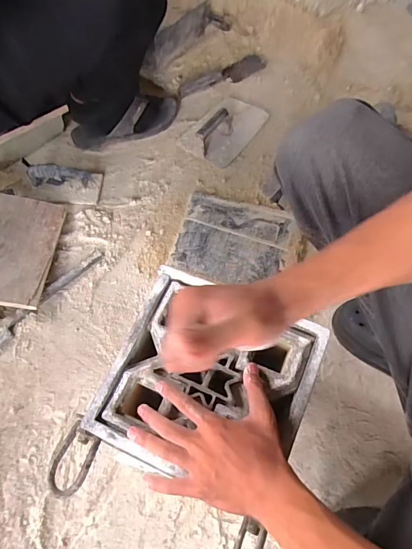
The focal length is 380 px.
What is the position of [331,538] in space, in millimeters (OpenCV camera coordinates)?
(89, 189, 268)

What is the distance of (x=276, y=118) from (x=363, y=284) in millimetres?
796

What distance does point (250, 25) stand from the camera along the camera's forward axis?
114.4cm

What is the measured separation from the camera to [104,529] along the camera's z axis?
0.573m

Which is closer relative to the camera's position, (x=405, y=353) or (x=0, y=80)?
(x=405, y=353)

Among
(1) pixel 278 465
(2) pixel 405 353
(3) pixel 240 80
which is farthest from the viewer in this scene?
(3) pixel 240 80

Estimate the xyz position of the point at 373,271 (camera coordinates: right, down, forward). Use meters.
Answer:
(0.131, -0.002, 0.306)

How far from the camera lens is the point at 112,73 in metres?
0.715

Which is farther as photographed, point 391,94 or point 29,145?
point 391,94

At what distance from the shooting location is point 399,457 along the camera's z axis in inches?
24.32

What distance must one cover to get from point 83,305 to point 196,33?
85.8cm

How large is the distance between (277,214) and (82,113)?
0.519 meters

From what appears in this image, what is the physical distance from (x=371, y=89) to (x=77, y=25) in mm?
853

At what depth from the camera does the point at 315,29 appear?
3.786 feet

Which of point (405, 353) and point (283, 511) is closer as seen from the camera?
point (283, 511)

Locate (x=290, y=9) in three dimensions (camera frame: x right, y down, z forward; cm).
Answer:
(24.7, -77.4, 116.3)

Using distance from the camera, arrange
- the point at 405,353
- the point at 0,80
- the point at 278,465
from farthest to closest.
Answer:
the point at 0,80 > the point at 405,353 > the point at 278,465

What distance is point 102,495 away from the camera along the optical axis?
0.594 metres

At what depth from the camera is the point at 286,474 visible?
352 mm

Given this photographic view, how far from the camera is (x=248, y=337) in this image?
0.245m

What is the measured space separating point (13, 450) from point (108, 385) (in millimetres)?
314

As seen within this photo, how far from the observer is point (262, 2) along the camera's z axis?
1.196m

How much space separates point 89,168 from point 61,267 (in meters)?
0.268
